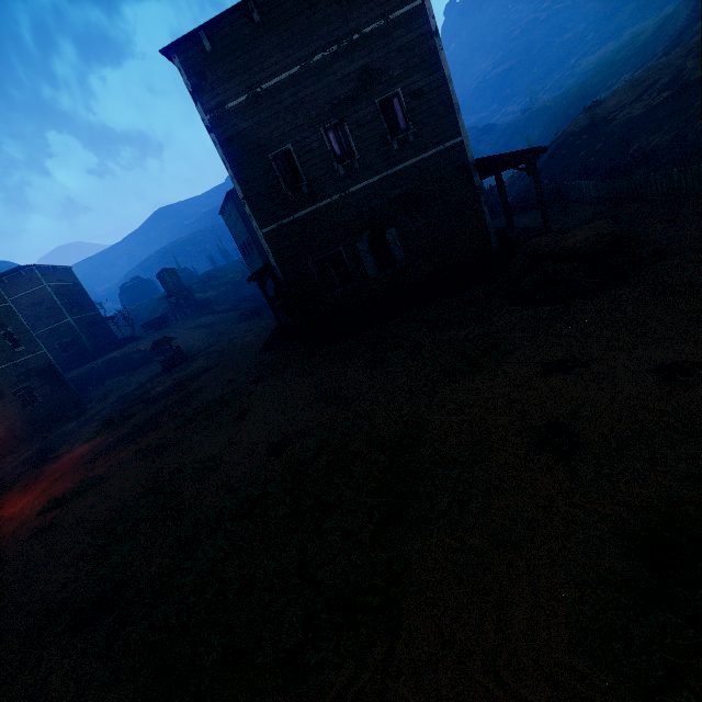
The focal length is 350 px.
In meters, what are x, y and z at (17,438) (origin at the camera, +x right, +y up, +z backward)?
(-21.48, -5.61, -22.58)

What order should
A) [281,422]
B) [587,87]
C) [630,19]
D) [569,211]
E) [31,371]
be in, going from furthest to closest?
[630,19], [587,87], [31,371], [569,211], [281,422]

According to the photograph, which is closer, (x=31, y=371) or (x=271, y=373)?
(x=271, y=373)

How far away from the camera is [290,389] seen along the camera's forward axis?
11375 millimetres

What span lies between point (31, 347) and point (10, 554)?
77.9 feet

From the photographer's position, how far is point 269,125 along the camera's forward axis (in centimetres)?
1198

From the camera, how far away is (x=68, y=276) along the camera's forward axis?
41.9m

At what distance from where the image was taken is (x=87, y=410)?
80.9ft

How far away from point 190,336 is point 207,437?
28741 mm

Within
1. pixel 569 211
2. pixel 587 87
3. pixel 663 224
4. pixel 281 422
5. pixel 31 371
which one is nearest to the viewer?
pixel 281 422

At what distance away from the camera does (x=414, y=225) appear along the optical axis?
12891 millimetres

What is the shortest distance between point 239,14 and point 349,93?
403 centimetres

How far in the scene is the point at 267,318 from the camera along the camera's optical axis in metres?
30.1

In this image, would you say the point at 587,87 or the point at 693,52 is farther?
the point at 587,87

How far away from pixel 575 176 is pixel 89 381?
43725mm

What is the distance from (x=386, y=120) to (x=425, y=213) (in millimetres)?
3313

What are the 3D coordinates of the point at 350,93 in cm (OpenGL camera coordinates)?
(-2, 850, -1159)

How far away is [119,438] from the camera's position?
14.9 m

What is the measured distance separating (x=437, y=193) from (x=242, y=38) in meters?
7.95

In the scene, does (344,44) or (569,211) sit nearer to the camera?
(344,44)

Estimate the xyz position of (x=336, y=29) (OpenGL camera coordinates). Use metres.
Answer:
(-0.46, 10.10, -11.02)

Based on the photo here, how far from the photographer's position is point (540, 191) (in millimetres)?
12195

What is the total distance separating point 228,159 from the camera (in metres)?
12.4
